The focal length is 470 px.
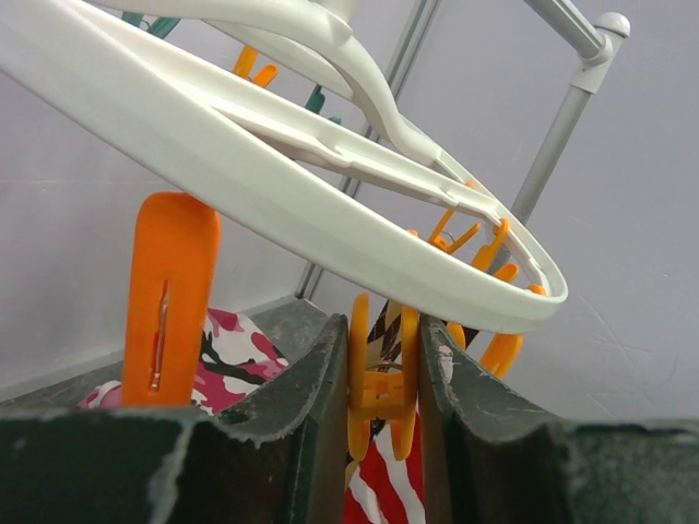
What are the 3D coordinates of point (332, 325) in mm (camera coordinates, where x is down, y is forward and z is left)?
(17, 129, 4)

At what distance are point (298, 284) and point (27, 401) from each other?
50.8 centimetres

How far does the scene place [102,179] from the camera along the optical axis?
0.520 meters

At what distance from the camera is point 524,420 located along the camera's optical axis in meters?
0.066

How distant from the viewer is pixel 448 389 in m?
0.085

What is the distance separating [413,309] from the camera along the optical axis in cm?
11.8

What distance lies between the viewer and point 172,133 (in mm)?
92

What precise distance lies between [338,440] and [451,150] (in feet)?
2.445

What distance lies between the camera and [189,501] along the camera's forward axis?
0.037 m

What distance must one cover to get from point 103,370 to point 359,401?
582mm

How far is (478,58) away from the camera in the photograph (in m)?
0.744

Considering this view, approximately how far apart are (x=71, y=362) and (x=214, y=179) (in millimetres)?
605

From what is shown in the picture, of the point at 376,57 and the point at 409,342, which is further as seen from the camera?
the point at 376,57

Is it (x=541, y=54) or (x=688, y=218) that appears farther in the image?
(x=541, y=54)

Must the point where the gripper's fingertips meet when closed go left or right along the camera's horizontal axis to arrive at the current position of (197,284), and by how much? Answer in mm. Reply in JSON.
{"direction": "left", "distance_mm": 48}

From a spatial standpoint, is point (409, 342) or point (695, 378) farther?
point (695, 378)

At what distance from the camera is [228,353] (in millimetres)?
661

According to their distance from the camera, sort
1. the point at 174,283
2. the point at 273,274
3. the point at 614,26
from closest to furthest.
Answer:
the point at 174,283 < the point at 614,26 < the point at 273,274

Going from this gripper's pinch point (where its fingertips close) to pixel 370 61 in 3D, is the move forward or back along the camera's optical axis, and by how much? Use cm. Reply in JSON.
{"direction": "forward", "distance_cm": 10.7}

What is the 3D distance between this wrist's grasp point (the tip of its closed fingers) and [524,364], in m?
0.702

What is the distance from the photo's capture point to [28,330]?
1.759 ft

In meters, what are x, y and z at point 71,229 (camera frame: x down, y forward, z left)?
(-0.034, 0.519, 0.290)

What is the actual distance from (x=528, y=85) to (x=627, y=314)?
1.264 ft

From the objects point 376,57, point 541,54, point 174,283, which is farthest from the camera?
point 376,57

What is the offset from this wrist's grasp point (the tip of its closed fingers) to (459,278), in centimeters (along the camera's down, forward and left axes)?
(-1.5, -3.1, -1.6)

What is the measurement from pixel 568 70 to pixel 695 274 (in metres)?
0.351

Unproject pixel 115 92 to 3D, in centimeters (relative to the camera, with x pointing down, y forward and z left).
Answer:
(-3.1, 8.9, 4.2)
